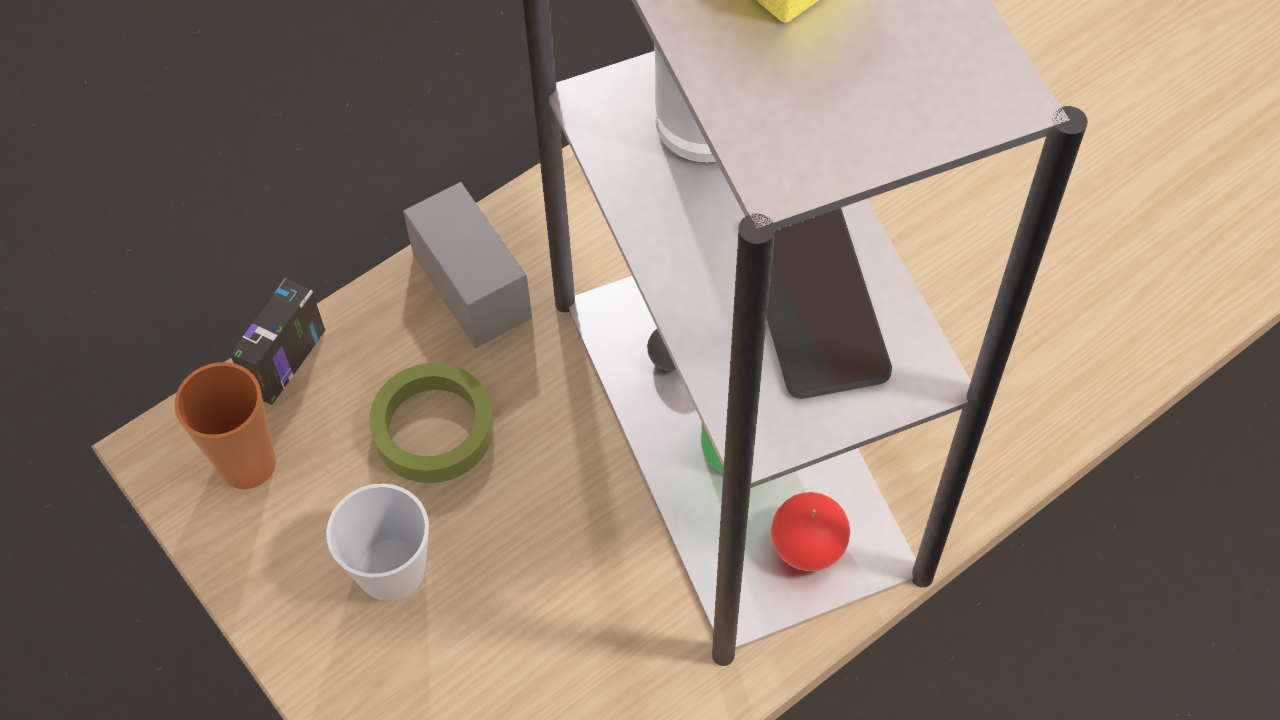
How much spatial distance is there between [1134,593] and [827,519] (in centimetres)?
83.3

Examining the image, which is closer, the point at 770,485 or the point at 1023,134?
the point at 1023,134

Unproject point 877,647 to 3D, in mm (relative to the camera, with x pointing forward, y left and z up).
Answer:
(2033, -276, -334)

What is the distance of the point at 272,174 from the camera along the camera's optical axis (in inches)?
93.77

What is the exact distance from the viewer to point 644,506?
56.97 inches

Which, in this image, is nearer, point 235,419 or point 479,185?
point 235,419

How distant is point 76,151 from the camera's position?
240.6 centimetres

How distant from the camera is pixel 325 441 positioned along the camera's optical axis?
1481mm

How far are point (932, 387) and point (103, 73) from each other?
168.1 centimetres

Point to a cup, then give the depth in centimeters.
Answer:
[380, 540], 142.9 centimeters

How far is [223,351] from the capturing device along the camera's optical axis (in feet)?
7.361

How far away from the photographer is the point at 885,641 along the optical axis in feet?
6.681

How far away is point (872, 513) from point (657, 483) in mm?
178

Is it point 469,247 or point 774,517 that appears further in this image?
point 469,247

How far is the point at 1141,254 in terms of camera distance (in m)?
1.564

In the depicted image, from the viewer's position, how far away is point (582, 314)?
1531 mm

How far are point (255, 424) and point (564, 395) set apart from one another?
269 millimetres

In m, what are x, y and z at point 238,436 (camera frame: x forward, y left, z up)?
(1.368, 0.314, -0.060)
